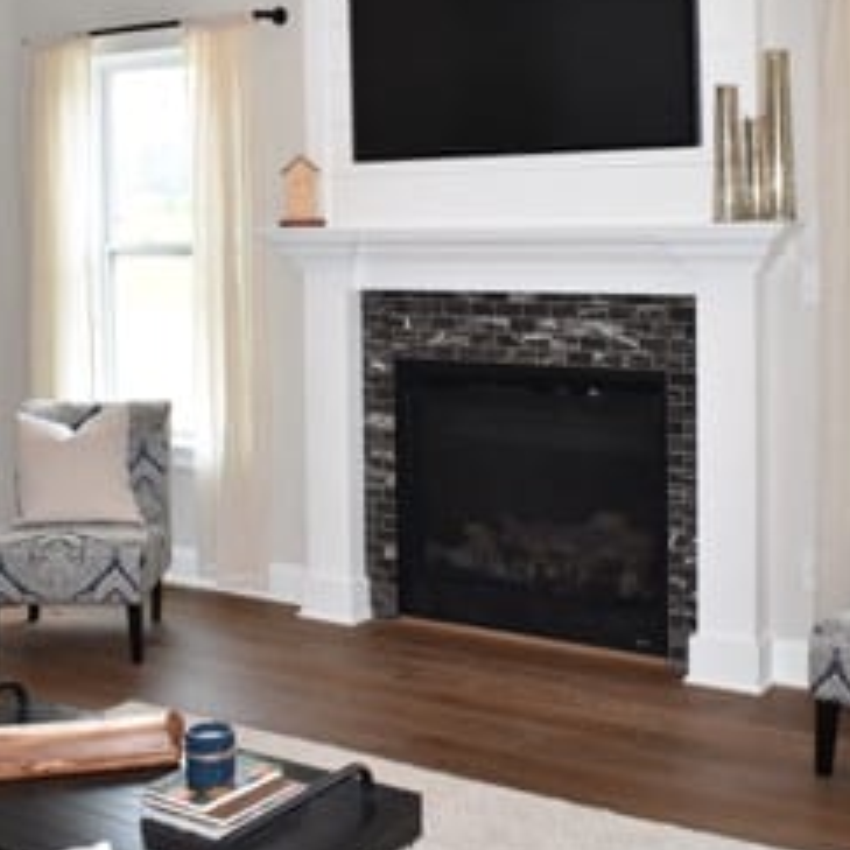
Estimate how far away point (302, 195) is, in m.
5.406
